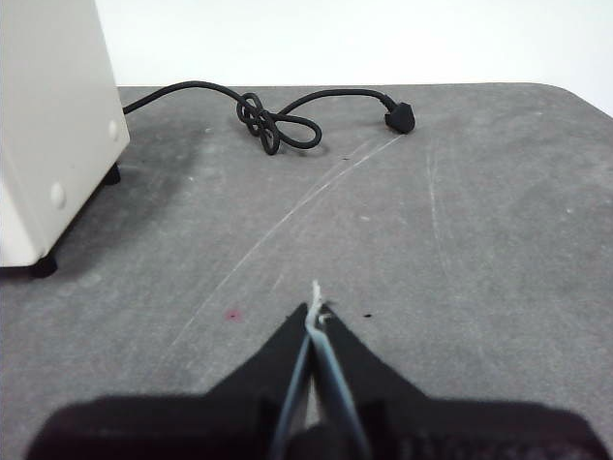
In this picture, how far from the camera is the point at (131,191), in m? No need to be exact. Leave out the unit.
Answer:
0.43
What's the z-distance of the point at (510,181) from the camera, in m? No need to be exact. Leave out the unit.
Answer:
0.44
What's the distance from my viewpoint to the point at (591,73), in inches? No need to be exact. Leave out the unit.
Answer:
27
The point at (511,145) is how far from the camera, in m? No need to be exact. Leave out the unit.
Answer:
0.51
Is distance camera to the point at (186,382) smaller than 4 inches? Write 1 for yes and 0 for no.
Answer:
0
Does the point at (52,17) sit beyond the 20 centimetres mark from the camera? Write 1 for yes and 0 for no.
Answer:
1
